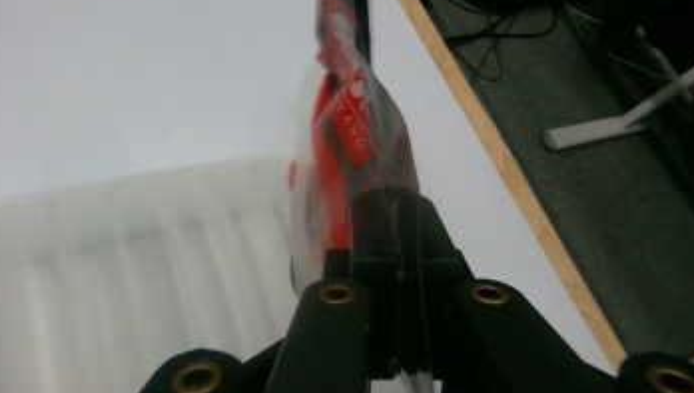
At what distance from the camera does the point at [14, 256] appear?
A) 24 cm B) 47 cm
A) 24 cm
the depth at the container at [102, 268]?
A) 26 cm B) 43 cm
A) 26 cm
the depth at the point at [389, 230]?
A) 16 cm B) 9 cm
B) 9 cm
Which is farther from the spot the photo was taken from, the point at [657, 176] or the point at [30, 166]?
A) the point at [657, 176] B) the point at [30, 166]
A) the point at [657, 176]
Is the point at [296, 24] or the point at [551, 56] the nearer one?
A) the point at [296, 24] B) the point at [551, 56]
A) the point at [296, 24]
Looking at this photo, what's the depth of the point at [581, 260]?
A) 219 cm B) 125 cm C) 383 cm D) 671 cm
B) 125 cm
